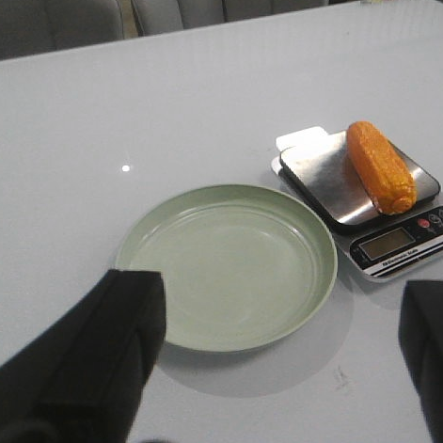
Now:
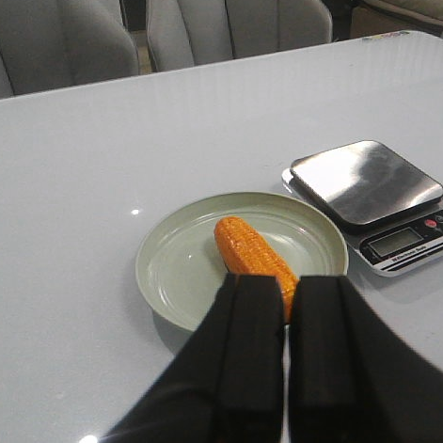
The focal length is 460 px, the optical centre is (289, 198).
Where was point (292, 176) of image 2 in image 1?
[282, 166]
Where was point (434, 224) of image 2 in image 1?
[427, 224]
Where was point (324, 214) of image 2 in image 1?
[314, 212]
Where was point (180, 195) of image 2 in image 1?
[164, 183]
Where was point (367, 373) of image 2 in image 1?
on the gripper
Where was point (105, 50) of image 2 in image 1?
[87, 10]
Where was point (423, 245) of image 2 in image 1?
[415, 248]
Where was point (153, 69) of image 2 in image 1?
[139, 31]
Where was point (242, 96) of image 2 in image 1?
[231, 68]
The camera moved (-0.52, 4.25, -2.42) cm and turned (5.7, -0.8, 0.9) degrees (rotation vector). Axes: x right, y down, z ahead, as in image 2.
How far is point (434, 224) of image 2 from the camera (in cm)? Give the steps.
Match in image 1: (427, 224)
Lens distortion: small
Corrected for the turn = (427, 224) rotated by (-5.7, 0.8, -0.9) degrees = (436, 268)
Disparity in y = 268 - 224 = 44 px
Pixels from centre = 268 - 198 = 70 px
Depth = (focal length · move down - pixels from centre · move ahead) / disparity = (460 · 4.25 - 70 · (-2.42)) / 44 = (1955 - (-169.4)) / 44 = 2124.4 / 44 = 48.3 cm
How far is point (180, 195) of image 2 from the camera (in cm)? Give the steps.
Match in image 1: (164, 183)
Lens distortion: small
Corrected for the turn = (164, 183) rotated by (-5.7, 0.8, -0.9) degrees = (171, 231)
Disparity in y = 231 - 195 = 36 px
Pixels from centre = 231 - 198 = 33 px
Depth = (focal length · move down - pixels from centre · move ahead) / disparity = (460 · 4.25 - 33 · (-2.42)) / 36 = (1955 - (-79.86)) / 36 = 2034.86 / 36 = 56.5 cm
